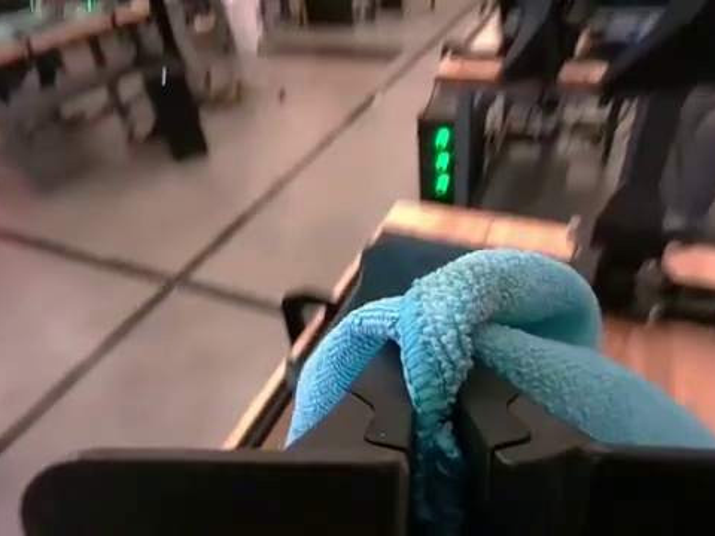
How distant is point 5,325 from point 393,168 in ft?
6.910

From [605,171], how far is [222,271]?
77.43 inches

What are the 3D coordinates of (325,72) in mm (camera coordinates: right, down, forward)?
(-291, -1797, 4446)

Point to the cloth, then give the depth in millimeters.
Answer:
(496, 335), 93 millimeters

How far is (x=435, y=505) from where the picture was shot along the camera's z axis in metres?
0.075

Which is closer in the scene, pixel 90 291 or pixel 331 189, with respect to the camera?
pixel 90 291

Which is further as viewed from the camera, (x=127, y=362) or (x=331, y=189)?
(x=331, y=189)

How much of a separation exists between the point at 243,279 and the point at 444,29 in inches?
162.39

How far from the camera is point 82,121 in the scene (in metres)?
3.558

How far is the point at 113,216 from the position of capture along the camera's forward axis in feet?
9.190

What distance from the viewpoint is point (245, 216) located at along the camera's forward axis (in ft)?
8.757

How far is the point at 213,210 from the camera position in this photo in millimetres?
2760

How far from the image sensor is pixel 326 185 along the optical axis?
2.878 metres

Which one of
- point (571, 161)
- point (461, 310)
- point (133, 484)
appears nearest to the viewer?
point (133, 484)

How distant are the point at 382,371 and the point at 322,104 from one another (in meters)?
4.012

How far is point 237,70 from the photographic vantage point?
15.549 ft

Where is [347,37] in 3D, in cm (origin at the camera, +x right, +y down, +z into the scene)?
(-10.2, -249.7, 524.2)

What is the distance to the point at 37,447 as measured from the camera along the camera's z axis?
1.620m
